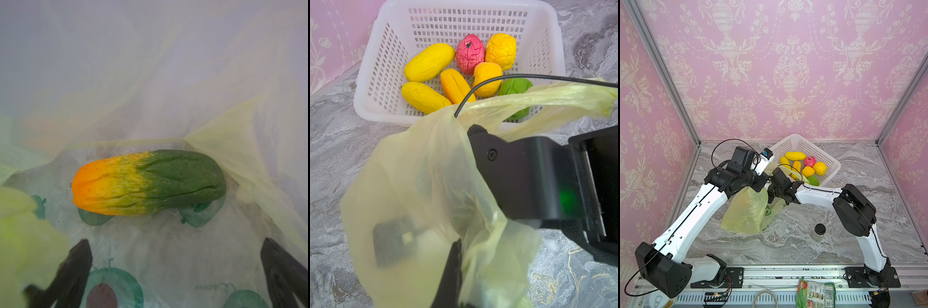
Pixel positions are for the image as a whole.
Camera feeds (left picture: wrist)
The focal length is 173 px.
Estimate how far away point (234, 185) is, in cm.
17.1
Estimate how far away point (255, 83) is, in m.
0.222
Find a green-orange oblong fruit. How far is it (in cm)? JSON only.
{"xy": [148, 182], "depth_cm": 13.6}
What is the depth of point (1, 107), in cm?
20.4
